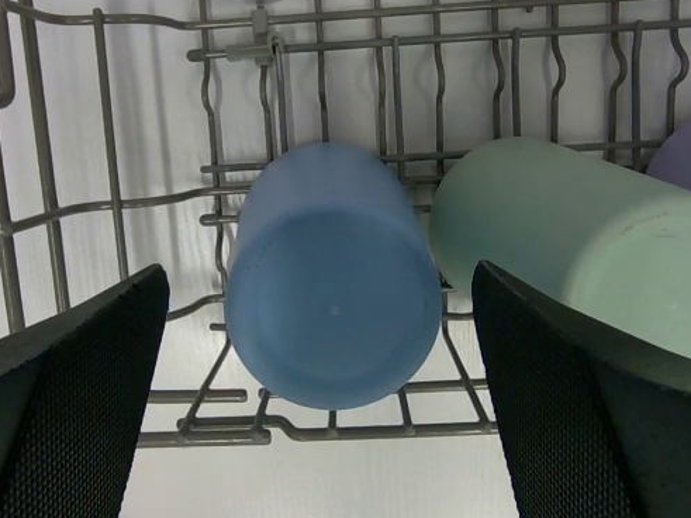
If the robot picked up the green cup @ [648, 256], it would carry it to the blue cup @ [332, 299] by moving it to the left in the frame.
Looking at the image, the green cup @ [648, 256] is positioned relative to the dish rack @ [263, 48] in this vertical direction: down.
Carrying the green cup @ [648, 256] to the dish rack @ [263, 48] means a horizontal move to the left in the frame.
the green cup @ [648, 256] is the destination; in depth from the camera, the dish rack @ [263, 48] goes closer
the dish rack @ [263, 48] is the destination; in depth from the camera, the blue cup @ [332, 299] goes farther
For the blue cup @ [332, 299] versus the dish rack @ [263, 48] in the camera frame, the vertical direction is down.
